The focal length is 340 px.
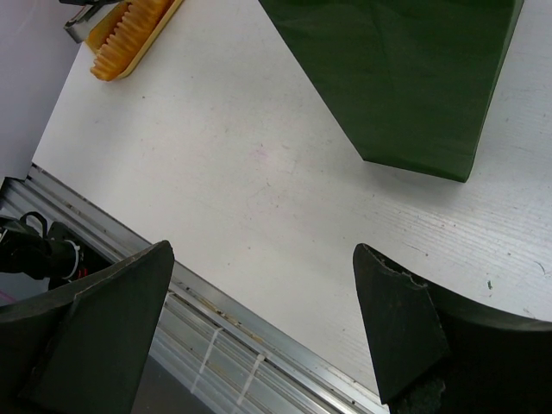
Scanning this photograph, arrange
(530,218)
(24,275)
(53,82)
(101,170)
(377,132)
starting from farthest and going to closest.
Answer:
(53,82)
(24,275)
(101,170)
(530,218)
(377,132)

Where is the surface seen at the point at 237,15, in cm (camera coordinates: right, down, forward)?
(-6.0, -30.5, 52.1)

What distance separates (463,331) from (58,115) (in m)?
0.83

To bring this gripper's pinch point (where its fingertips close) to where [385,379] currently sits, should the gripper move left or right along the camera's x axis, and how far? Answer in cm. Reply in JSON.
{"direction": "right", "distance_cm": 4.1}

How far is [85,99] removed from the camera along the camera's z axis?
0.66m

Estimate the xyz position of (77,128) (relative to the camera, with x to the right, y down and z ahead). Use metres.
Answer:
(-0.391, -0.163, 0.657)

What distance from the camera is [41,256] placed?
19.77 inches

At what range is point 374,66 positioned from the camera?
188 millimetres

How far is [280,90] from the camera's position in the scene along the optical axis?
0.46 metres

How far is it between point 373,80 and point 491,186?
213 mm

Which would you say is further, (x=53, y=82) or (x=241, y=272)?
(x=53, y=82)

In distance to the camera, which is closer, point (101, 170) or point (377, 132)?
point (377, 132)

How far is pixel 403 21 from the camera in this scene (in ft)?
0.48

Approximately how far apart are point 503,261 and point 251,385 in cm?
31.3

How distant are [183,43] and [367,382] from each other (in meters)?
0.57

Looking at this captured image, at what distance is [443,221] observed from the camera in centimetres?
35.0

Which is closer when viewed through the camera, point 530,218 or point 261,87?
point 530,218

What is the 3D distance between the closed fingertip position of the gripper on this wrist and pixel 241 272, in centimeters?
30.5

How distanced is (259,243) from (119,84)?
1.401ft

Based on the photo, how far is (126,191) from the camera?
0.57 meters

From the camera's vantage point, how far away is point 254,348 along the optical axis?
42.1 centimetres

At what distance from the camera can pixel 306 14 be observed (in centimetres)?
16.2

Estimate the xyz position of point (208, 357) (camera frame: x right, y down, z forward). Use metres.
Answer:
(-0.090, 0.193, 0.447)

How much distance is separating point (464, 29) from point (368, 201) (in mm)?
260

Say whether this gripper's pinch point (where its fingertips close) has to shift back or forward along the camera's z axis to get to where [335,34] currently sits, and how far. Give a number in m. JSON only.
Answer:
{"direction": "forward", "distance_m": 0.021}

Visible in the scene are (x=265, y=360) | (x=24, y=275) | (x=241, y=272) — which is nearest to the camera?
(x=265, y=360)

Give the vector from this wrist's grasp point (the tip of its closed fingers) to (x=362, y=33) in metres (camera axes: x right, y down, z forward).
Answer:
(0.048, -0.103, 0.013)
